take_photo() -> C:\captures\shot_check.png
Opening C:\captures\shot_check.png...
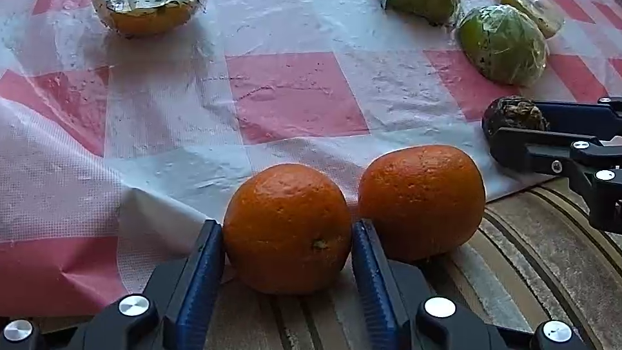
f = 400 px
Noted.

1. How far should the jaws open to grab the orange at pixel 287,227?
3.8 cm.
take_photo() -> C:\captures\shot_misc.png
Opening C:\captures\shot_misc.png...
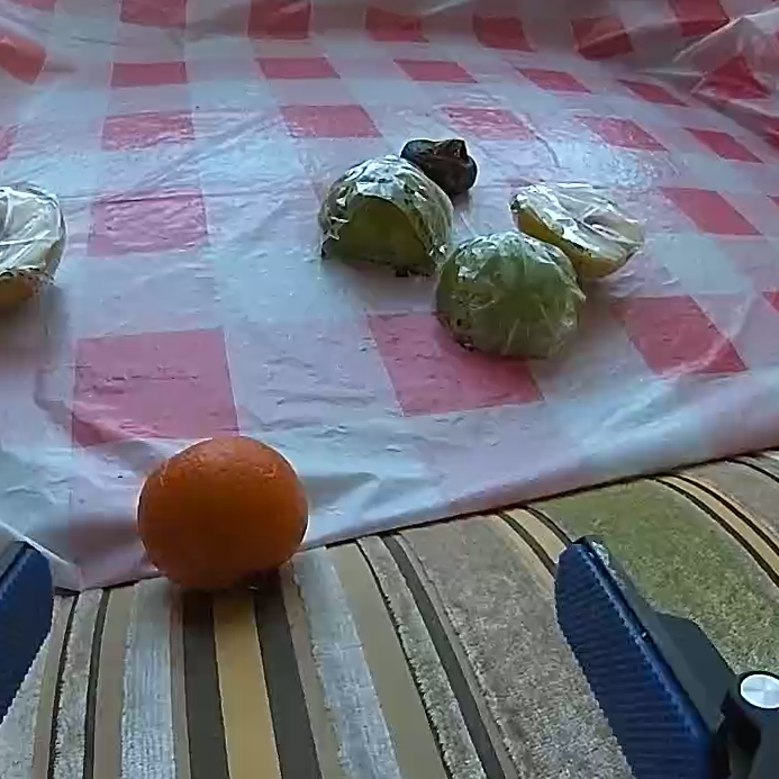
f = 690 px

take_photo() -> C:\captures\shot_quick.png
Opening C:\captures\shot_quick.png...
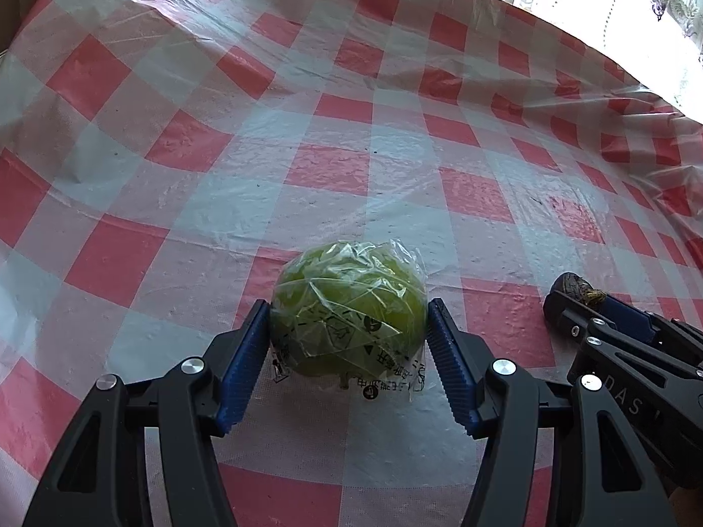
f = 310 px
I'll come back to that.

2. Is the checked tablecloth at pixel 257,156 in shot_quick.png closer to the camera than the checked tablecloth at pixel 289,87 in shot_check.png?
No.
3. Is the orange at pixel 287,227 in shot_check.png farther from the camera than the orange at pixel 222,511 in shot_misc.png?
No.
